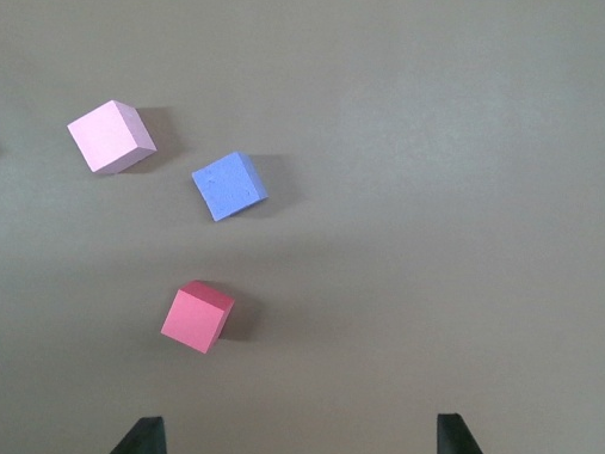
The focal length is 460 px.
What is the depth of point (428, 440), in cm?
62.1
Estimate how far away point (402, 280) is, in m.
0.59
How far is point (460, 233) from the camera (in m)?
0.58
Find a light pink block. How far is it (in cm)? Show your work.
Pixel: (111, 136)
Edge pixels: (82, 154), (142, 121)
Size in the image = sqrt((142 - 82)**2 + (154 - 121)**2) = 68 px
Actual size ~ 7.9 cm
Distance from the camera = focal length * actual size / size in the image = 460 * 7.9 / 68 = 53.4 cm
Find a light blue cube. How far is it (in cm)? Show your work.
Pixel: (228, 184)
Edge pixels: (217, 160), (242, 209)
Size in the image = sqrt((242 - 217)**2 + (209 - 160)**2) = 55 px
Actual size ~ 6.1 cm
Distance from the camera = focal length * actual size / size in the image = 460 * 6.1 / 55 = 51.0 cm
